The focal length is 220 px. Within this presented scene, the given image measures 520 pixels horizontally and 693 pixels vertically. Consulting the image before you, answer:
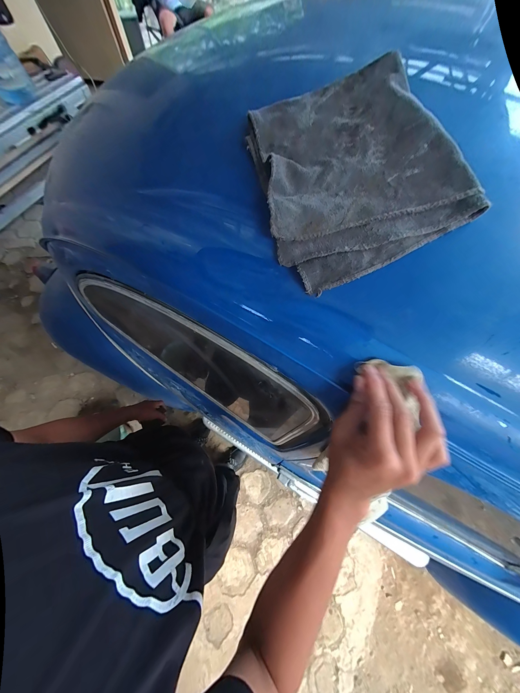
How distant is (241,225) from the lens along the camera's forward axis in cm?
26.4

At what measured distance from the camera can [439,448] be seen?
204 mm

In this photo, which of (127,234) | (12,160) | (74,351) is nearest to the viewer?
(127,234)

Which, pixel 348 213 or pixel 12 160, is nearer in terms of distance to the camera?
pixel 348 213

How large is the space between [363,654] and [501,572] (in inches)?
44.84

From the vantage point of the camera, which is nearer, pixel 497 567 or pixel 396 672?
pixel 497 567

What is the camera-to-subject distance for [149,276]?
32.4 centimetres

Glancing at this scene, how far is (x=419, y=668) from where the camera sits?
1.101 m

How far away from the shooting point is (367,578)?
1.189 meters

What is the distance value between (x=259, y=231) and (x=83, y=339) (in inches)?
36.94

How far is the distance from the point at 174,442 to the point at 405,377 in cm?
49.2

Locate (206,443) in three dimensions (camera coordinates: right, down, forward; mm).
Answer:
(-326, 588, 1355)

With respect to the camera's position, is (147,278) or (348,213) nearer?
(348,213)

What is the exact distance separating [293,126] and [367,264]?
0.580 feet

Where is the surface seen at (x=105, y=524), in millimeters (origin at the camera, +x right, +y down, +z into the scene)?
(-156, 181, 227)

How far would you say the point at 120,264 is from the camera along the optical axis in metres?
0.357

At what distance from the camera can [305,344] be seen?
263mm

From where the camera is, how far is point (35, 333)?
1.580 metres

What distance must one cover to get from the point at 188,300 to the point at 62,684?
0.314 metres

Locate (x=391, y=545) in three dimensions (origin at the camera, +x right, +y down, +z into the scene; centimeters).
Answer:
(65.2, 99.0, 110.9)

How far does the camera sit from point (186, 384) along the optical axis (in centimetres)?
62.3

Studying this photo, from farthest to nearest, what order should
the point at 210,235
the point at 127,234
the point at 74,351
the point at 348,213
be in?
the point at 74,351
the point at 127,234
the point at 210,235
the point at 348,213

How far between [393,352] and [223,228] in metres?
0.241
